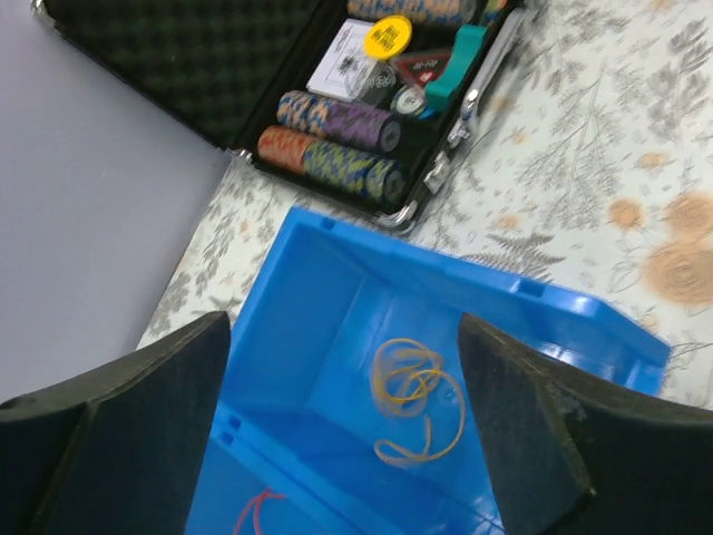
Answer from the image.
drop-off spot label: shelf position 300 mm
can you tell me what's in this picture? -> a gripper's two dark fingers reach over a blue plastic bin with a tangled yellow cord in it, next to an open black case of colourful cylinders and other small items on a patterned tablecloth.
Need depth of the blue plastic bin at (323, 279) from the camera. Reply in plain English. -> I'd say 341 millimetres.
What distance is pixel (255, 490) from the camera at? Reply in plain English. -> Roughly 349 millimetres from the viewpoint.
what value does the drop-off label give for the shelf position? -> the label gives a shelf position of 300 mm.
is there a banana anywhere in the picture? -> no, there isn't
How far away from the viewer does pixel (236, 371) sit? Reply in plain English. -> That's 298 millimetres.
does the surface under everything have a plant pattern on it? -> yes, it's printed with leafy plants.
